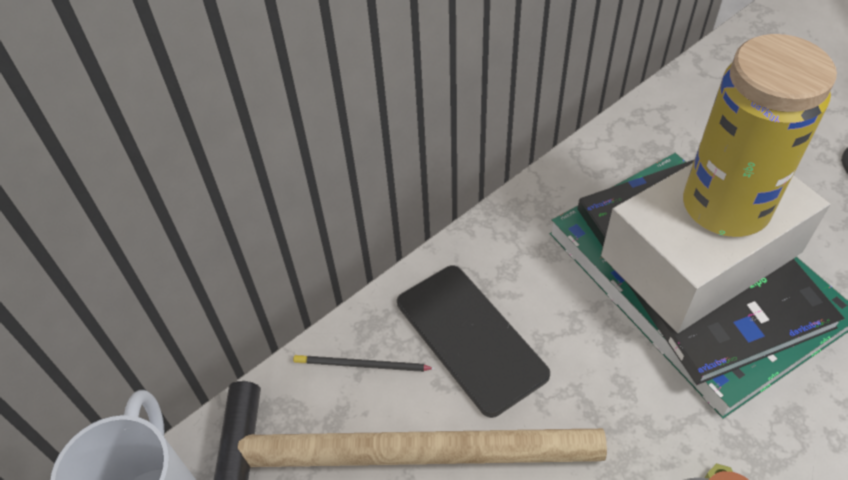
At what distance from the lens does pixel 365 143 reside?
85.3cm

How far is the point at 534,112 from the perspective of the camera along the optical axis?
1.071 meters

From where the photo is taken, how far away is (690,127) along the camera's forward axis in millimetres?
834

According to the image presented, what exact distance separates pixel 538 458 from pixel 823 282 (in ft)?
0.995

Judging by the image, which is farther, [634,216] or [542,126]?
[542,126]

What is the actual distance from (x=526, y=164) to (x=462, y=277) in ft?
1.537

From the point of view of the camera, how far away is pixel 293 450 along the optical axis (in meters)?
0.606

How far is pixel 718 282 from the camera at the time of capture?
0.606 m

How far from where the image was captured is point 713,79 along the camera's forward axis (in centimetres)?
87.8

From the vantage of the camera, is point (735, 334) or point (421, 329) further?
point (421, 329)

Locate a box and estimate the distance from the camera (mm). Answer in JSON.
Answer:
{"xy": [699, 256], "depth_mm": 604}

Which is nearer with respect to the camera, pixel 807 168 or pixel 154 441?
pixel 154 441

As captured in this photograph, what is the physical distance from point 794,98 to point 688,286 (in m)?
0.163

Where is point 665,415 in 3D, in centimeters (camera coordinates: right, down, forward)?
(19.7, 14.3, 63.7)

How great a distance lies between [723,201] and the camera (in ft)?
1.907

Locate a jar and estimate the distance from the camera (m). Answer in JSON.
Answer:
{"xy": [757, 133], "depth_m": 0.523}

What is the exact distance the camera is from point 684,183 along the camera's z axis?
64.9cm

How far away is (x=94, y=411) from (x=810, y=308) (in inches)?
27.26

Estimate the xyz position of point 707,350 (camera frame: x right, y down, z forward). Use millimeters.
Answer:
(228, 89, 629)
